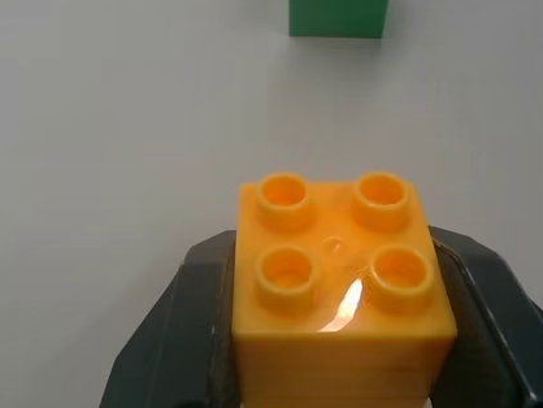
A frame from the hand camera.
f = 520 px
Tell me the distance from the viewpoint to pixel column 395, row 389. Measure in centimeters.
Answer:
7.8 cm or so.
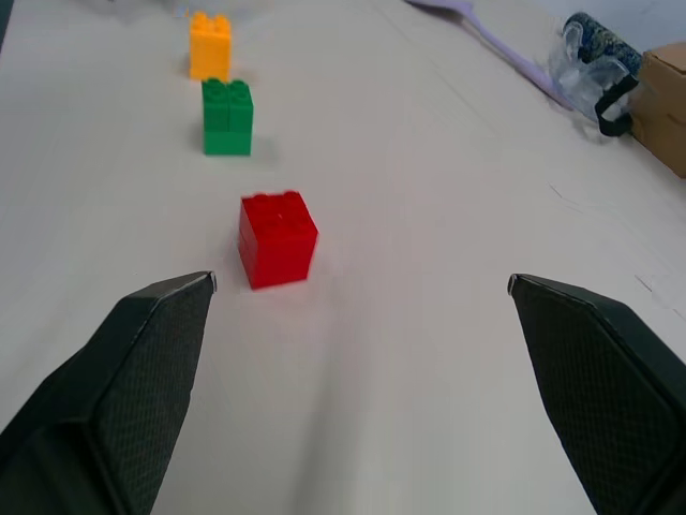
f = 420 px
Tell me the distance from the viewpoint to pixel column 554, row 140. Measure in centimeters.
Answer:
41.3 cm or so.
